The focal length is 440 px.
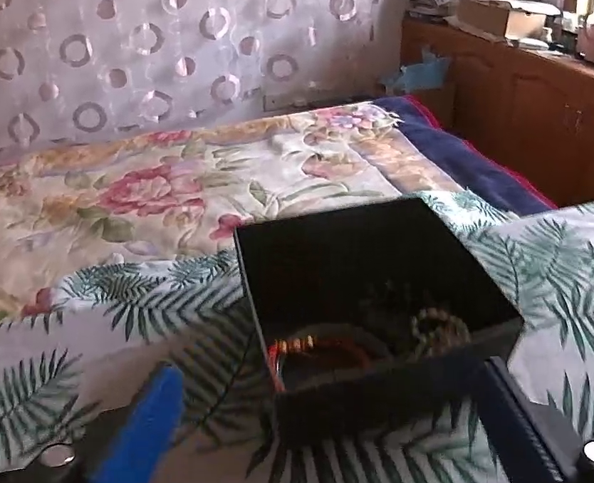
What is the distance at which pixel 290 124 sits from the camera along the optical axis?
1.351 metres

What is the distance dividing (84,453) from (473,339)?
0.169 meters

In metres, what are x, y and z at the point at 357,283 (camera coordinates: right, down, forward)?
(0.040, 0.027, 0.285)

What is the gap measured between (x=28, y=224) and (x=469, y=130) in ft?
5.645

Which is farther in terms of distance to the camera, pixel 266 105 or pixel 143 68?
pixel 266 105

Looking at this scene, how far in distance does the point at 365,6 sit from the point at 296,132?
109.0 cm

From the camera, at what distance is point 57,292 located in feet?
2.062

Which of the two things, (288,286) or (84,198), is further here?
(84,198)

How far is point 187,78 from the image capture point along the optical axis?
188.4 cm

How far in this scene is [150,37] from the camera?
1721mm

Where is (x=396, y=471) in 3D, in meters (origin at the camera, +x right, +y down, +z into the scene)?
(0.047, 0.113, 0.190)

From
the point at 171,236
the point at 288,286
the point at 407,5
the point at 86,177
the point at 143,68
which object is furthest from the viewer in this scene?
the point at 407,5

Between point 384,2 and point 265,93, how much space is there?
0.773 metres

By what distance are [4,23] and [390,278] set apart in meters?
2.018

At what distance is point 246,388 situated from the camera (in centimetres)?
23.8

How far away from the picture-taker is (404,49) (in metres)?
2.087

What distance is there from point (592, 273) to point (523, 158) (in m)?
1.443

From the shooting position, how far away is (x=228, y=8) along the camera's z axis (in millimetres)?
1767

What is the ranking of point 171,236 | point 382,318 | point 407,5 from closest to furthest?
point 382,318 → point 171,236 → point 407,5

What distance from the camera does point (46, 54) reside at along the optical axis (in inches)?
62.13

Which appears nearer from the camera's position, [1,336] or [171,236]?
[1,336]

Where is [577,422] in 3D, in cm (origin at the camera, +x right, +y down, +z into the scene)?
(15.7, 10.3, 19.5)

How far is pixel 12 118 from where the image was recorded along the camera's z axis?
1657mm
